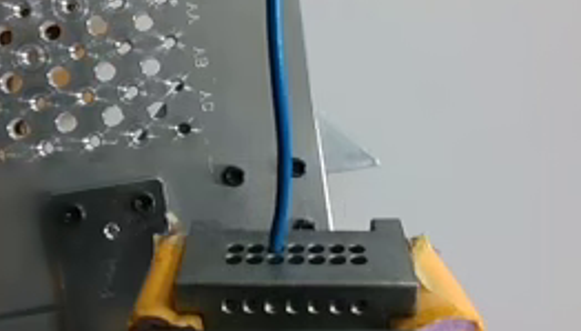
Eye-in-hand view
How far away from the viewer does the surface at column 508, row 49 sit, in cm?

Its depth is about 34.9 centimetres.

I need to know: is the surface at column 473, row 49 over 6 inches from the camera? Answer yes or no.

yes

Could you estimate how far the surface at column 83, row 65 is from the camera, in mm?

About 295 millimetres.

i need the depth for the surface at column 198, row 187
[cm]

The depth is 30.6 centimetres.

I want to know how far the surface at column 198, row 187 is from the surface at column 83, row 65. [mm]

About 74 millimetres.

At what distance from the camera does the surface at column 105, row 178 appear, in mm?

I'd say 299 millimetres.

